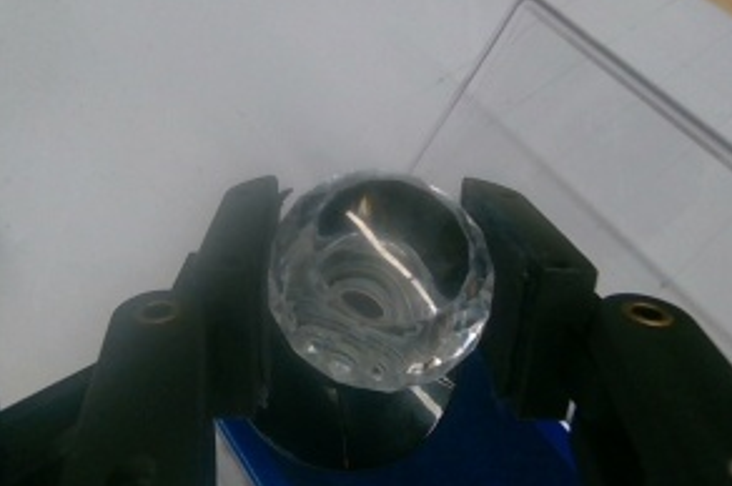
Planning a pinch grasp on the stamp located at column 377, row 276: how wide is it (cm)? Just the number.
3.1
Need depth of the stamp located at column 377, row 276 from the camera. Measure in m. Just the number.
0.084
